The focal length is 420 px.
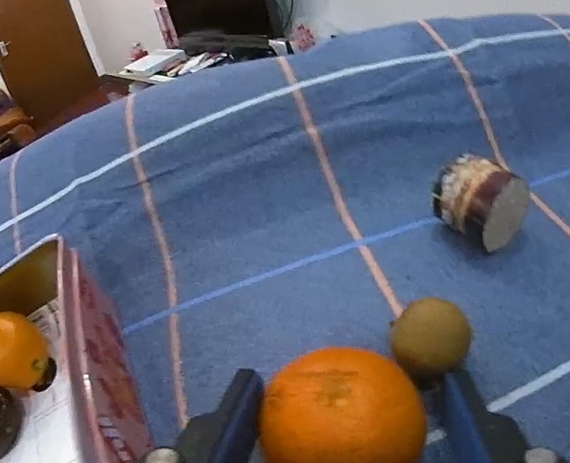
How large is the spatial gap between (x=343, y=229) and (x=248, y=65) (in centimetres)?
10.8

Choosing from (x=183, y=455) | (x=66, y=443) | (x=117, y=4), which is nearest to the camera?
(x=183, y=455)

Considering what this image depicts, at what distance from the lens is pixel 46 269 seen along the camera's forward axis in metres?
0.18

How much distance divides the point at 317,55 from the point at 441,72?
6.8cm

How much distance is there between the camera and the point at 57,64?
3370 mm

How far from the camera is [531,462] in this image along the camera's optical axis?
2.38 inches

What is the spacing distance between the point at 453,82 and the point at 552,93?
0.06m

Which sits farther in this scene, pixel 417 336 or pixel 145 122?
pixel 145 122

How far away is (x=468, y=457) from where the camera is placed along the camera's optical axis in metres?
0.08

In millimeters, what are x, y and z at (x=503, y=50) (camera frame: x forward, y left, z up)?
(199, -121, 109)

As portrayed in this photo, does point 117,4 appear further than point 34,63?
No

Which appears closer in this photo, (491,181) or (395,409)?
(395,409)

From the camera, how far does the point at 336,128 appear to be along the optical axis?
0.20 meters

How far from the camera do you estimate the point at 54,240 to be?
16.8cm

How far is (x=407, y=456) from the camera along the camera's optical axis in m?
0.09

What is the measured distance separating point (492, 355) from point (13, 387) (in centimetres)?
20.8

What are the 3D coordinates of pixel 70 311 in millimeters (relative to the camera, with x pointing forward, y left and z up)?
(136, 80, -27)

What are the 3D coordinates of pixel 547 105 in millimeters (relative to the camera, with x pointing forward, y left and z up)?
(196, -147, 77)

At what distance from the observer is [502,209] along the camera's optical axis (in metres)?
0.15

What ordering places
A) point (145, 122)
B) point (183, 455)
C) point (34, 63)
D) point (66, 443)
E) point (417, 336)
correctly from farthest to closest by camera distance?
point (34, 63) > point (145, 122) > point (66, 443) > point (417, 336) > point (183, 455)

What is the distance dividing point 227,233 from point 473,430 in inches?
5.86

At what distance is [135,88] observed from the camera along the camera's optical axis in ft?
7.03

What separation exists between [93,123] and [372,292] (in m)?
0.18
